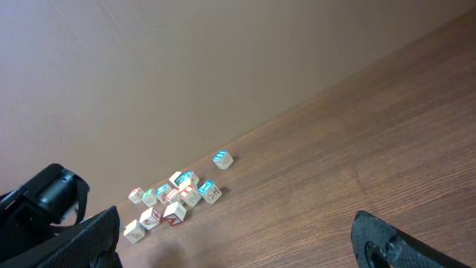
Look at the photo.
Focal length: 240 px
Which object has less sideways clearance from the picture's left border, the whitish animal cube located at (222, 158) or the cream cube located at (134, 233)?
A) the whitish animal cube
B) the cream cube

B

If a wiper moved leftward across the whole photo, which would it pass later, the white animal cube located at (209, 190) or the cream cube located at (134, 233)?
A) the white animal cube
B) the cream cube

B

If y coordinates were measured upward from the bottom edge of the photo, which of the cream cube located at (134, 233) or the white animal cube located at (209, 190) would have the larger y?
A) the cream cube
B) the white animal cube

B

